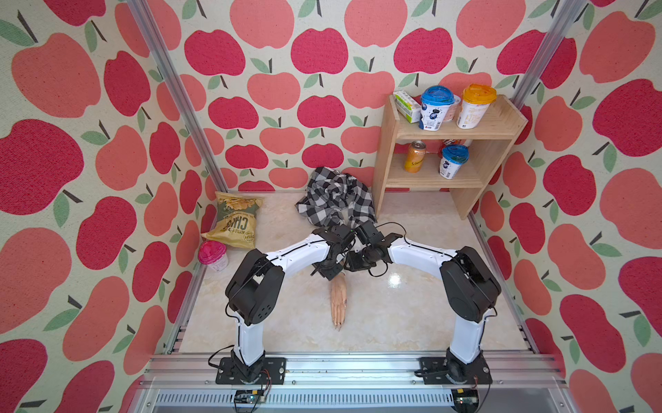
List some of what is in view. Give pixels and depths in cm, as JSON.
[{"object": "red white item behind cup", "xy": [467, 142], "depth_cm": 106.5}, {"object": "orange soda can", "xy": [415, 152], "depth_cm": 93.3}, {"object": "wooden two-tier shelf", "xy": [498, 126], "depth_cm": 82.9}, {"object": "aluminium base rail", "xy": [318, 379], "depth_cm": 76.1}, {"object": "yellow green chips bag", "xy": [236, 214], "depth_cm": 104.1}]
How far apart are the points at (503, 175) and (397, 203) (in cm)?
42.9
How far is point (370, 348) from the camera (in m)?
0.801
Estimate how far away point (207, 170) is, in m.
1.128
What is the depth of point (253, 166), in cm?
116.8
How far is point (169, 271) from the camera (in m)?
0.841
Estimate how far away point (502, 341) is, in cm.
81.6
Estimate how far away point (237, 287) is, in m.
0.518
